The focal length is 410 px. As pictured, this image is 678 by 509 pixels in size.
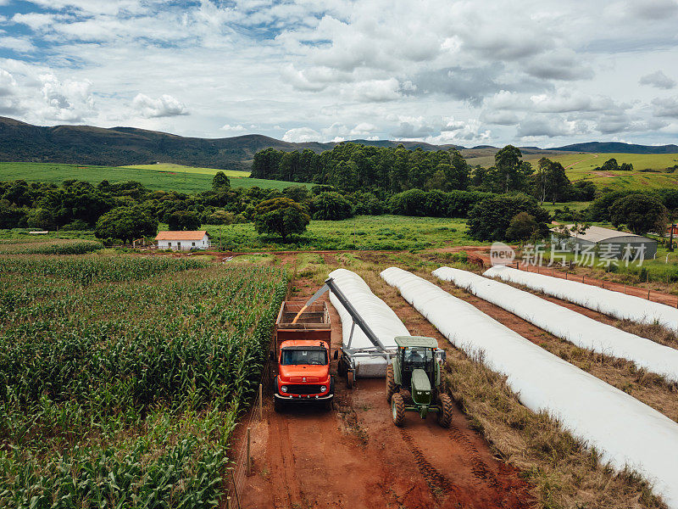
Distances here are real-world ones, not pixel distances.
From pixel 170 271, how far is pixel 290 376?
74.2ft

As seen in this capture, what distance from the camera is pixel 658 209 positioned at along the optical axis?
1832 inches

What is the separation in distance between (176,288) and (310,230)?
4163 cm

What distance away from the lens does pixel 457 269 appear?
32500mm

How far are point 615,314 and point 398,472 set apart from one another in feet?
55.2

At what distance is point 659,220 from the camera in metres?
44.3

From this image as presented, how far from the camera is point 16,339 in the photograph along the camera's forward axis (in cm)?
1401

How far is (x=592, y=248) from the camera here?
1464 inches

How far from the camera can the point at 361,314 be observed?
18.7m

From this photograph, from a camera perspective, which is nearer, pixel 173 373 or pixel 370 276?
pixel 173 373

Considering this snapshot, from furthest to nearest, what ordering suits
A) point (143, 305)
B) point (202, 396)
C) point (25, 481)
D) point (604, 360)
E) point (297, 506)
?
1. point (143, 305)
2. point (604, 360)
3. point (202, 396)
4. point (297, 506)
5. point (25, 481)

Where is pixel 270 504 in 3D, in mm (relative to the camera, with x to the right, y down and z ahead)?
(-1410, 5157, 8430)

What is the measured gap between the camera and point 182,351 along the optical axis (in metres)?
12.9

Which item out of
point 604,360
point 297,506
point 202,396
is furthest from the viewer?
point 604,360

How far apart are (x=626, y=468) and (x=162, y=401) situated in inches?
451

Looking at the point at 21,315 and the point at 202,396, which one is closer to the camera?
the point at 202,396

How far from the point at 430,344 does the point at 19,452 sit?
9.79m

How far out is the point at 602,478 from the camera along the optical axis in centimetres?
833

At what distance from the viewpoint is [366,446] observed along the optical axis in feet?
35.0

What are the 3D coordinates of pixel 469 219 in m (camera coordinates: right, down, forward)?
(18.74, -5.03, 58.38)

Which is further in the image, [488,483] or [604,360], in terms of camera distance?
[604,360]

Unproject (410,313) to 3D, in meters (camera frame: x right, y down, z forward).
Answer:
(3.98, 3.28, 22.69)

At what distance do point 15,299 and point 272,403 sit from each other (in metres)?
15.9
